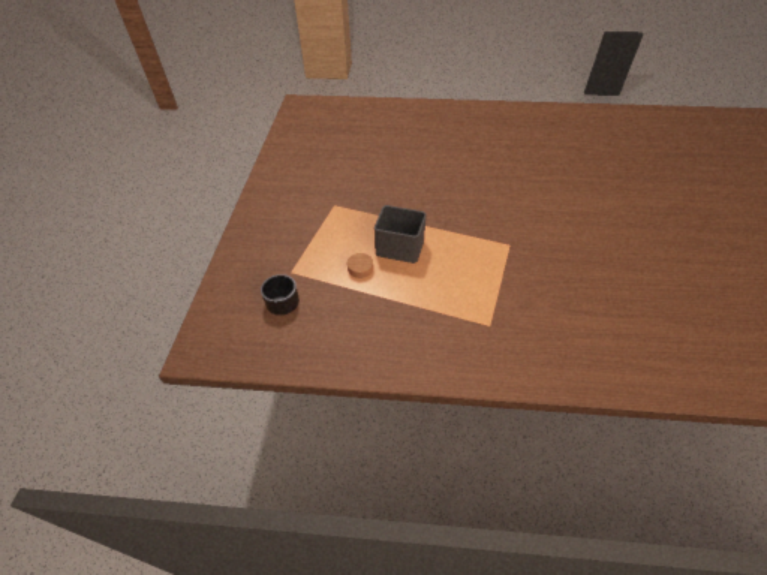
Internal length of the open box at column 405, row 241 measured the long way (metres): 0.088
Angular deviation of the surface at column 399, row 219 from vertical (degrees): 0
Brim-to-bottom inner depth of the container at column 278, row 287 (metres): 0.040
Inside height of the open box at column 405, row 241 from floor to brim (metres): 0.073
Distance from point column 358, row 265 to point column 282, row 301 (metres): 0.176
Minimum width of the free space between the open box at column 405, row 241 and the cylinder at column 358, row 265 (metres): 0.023
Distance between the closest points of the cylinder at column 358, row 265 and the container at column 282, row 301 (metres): 0.114
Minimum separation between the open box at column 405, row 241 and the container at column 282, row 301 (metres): 0.189
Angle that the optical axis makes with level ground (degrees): 50
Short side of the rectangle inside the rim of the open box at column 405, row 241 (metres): 0.073
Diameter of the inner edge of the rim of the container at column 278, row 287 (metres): 0.061
